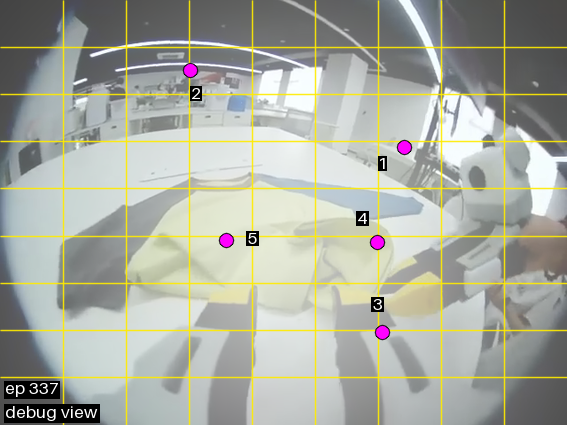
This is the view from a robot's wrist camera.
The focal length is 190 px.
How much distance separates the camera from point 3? 62 mm.
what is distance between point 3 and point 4 104 mm.
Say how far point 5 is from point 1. 4946 mm.
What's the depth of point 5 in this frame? 201 mm.
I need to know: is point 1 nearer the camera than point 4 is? No.
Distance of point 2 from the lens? 4421 mm.
